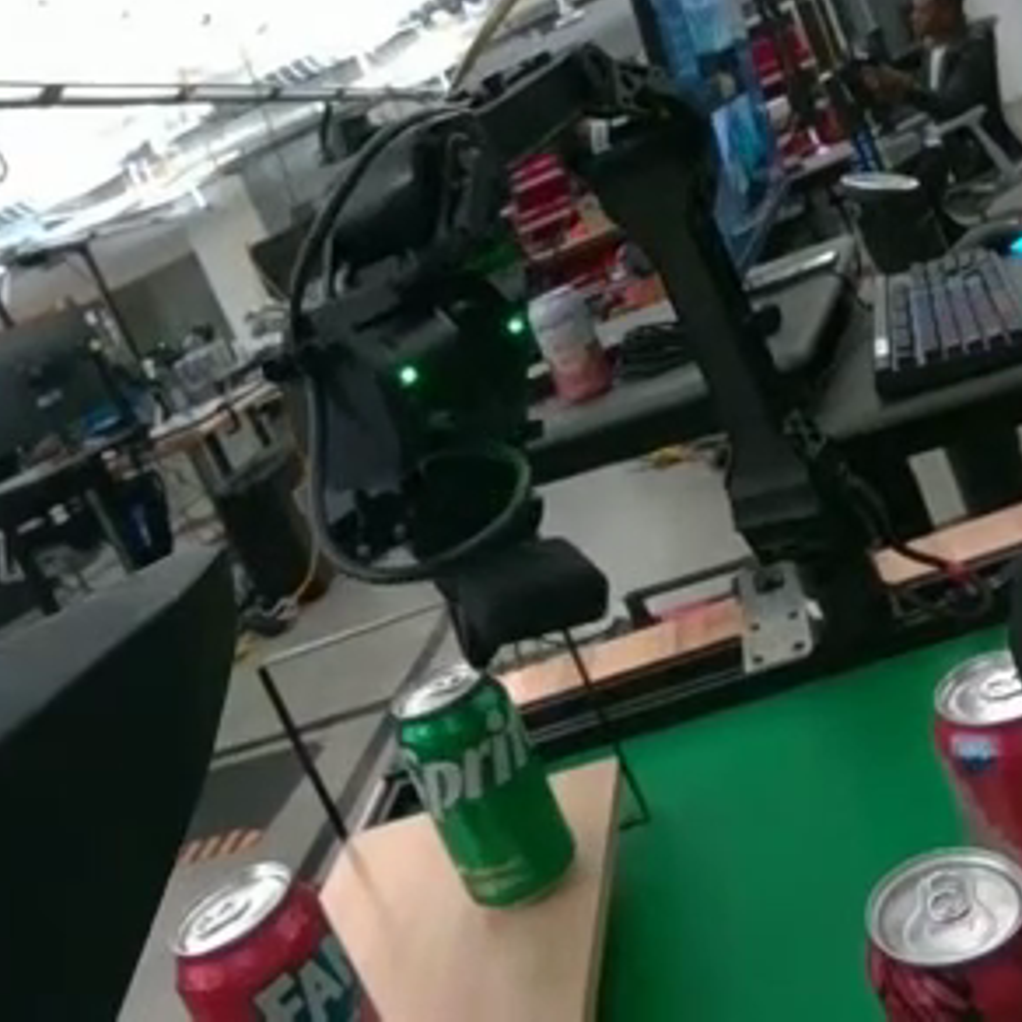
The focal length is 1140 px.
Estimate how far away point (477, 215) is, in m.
0.49
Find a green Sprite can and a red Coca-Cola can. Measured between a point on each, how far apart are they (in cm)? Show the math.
Green Sprite can: pixel (463, 743), depth ≈ 60.1 cm
Red Coca-Cola can: pixel (971, 964), depth ≈ 34.8 cm
Difference across the image ≈ 17.1 cm
Depth difference = 60.1 − 34.8 = 25.3 cm
Distance = √(difference across the image² + depth difference²) = √(17.1² + 25.3²) = 30.5 cm
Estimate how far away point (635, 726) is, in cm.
83.1
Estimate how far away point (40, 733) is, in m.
0.07
